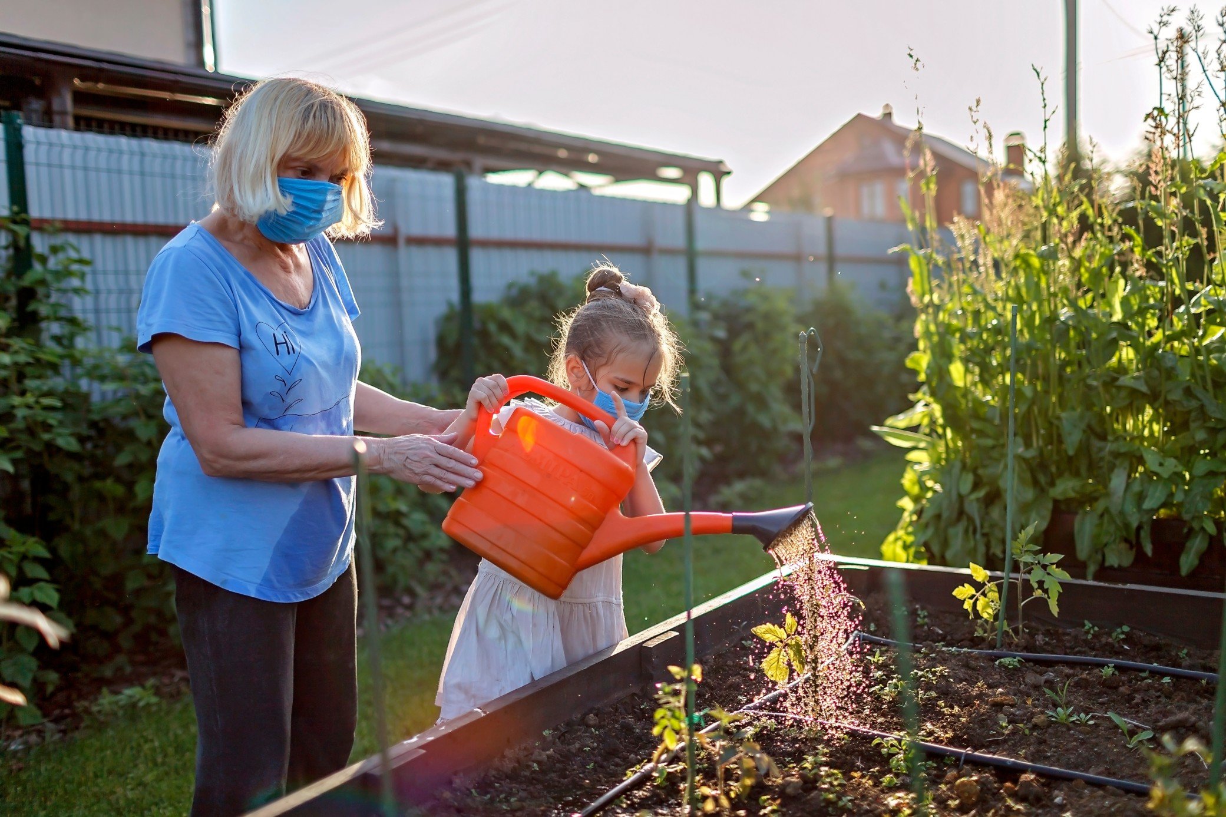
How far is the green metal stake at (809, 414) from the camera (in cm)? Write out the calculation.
Opposite edges: (806, 329), (811, 501)
Real size ≈ 31.5 cm
Size in the image = sqrt((811 - 806)^2 + (501 - 329)^2) = 172 px
Focal length ≈ 950 px
Depth = focal length * real size / size in the image = 950 * 31.5 / 172 = 174.0 cm
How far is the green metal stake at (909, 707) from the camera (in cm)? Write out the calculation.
Opposite edges: (894, 569), (923, 815)
Real size ≈ 30.8 cm
Size in the image = sqrt((923 - 894)^2 + (815 - 569)^2) = 248 px
Depth = focal length * real size / size in the image = 950 * 30.8 / 248 = 118.0 cm
